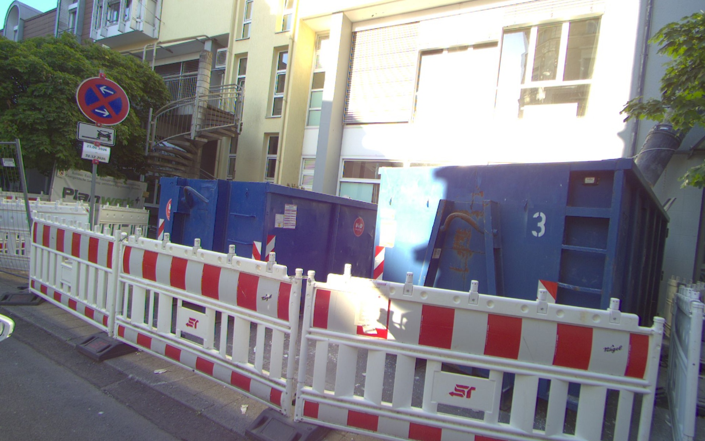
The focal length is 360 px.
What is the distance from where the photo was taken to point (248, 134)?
1278 cm

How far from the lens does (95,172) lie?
32.4 ft

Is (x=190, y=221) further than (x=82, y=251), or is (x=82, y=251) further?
(x=190, y=221)

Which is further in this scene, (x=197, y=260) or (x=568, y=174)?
(x=568, y=174)

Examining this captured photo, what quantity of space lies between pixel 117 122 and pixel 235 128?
242 inches

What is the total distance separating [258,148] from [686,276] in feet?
38.6

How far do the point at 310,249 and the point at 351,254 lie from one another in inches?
37.9

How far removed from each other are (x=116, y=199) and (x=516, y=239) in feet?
37.2

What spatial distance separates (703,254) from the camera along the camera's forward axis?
276 inches

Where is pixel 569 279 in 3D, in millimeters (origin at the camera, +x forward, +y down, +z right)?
(3064, 401, 1823)

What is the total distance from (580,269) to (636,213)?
3.22 ft

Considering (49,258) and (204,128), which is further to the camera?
(204,128)

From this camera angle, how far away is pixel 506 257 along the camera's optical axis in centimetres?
327

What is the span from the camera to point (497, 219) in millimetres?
3315

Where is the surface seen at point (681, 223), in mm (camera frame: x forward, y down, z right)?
(7069, -132, 6386)

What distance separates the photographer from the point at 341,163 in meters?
11.9

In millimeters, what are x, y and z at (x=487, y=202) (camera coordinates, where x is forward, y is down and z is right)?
(3258, -239, 1203)

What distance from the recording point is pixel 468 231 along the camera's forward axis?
3536 millimetres

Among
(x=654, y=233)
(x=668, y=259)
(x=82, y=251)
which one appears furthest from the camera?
(x=668, y=259)

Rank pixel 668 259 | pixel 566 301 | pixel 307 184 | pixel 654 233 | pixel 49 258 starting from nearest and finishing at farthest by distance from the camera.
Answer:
pixel 566 301, pixel 49 258, pixel 654 233, pixel 668 259, pixel 307 184

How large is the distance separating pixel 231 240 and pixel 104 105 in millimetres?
2547

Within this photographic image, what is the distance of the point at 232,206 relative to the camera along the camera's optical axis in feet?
14.6

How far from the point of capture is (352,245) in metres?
5.64
